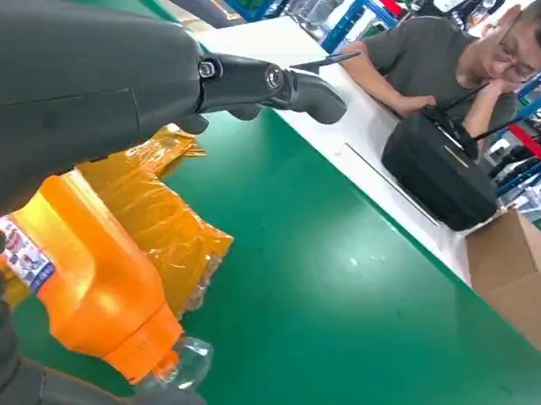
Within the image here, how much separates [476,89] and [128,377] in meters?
1.164

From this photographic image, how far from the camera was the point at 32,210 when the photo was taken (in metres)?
0.230

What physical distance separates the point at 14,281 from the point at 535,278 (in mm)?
716

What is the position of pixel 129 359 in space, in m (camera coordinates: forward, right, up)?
(0.236, -0.094, -0.105)

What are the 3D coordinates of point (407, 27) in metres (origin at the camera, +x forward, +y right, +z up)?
(1.176, 0.439, 0.567)

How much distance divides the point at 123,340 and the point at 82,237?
0.073 metres

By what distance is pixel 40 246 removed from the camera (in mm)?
229

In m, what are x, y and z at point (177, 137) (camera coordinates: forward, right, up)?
(0.466, -0.122, 0.084)

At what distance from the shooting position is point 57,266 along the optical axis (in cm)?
22.8

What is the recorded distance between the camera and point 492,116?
3.299 ft

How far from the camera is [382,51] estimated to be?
3.862 feet

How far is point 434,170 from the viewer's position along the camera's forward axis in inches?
30.60

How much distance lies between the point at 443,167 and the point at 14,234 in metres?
0.767

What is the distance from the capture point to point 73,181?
0.791 feet

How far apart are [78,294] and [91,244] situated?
0.107 ft

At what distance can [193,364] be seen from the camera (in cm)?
24.9

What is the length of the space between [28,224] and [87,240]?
4.0 centimetres

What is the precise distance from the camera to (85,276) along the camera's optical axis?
22.7 centimetres
